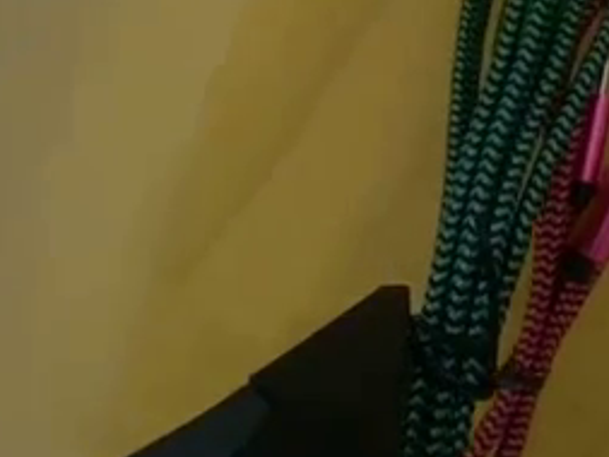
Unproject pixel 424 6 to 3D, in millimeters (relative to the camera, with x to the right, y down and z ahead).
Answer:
(25, -46, 159)

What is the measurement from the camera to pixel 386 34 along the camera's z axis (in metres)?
0.161

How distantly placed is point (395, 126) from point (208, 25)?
0.149 feet

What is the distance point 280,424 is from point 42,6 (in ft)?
0.456

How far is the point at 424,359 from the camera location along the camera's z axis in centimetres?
10.7

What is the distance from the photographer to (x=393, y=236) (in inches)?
6.42

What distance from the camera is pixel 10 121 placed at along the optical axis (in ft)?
0.603

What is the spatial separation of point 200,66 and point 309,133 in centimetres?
2.7

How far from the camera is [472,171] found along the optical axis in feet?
0.365

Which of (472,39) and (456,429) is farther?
(472,39)

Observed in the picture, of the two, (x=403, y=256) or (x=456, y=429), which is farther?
(x=403, y=256)

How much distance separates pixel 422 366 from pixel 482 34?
59mm

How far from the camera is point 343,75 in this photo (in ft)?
0.539

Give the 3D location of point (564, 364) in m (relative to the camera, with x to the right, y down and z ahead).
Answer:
(0.053, 0.028, 0.155)

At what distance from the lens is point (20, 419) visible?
187 mm

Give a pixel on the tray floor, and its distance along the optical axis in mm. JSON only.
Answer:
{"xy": [138, 119], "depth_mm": 176}

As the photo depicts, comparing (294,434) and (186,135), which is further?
(186,135)

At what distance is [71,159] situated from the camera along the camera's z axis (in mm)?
180
